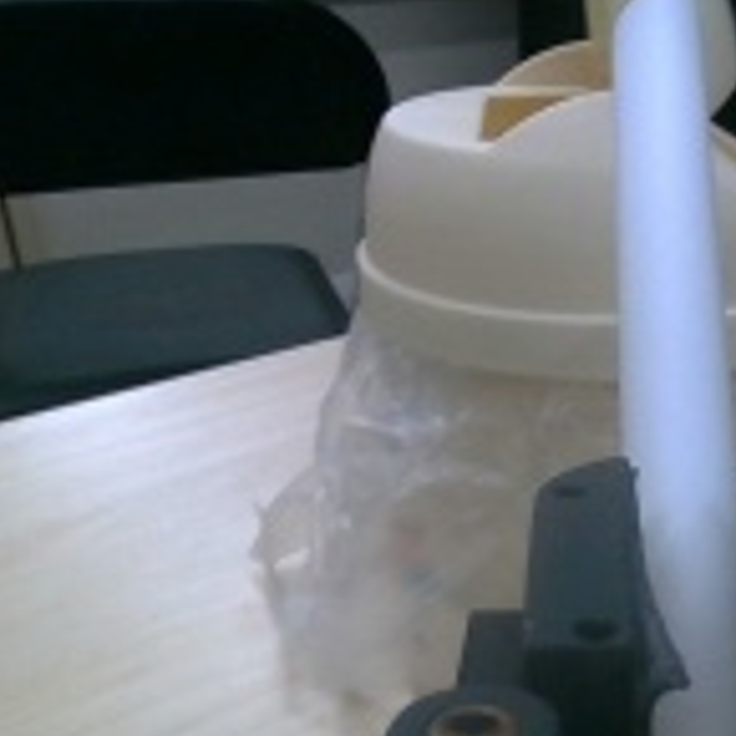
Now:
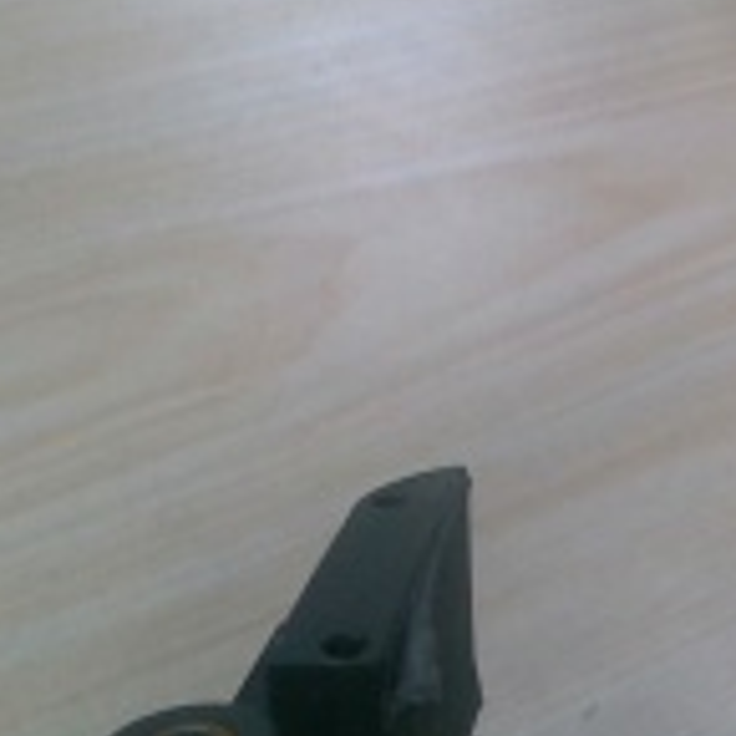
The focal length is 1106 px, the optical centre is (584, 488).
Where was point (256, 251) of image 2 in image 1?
out of view
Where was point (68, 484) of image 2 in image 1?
out of view
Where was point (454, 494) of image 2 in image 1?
on the gripper
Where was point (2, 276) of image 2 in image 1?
out of view
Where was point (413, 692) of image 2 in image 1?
on the gripper
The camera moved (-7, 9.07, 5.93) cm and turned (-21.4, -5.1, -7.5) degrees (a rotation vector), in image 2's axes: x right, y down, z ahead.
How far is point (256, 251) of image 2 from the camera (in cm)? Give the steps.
In image 1: out of view, so can't triangulate
Estimated depth ≈ 18.7 cm
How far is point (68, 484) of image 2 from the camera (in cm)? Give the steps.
In image 1: out of view, so can't triangulate
Estimated depth ≈ 15.6 cm
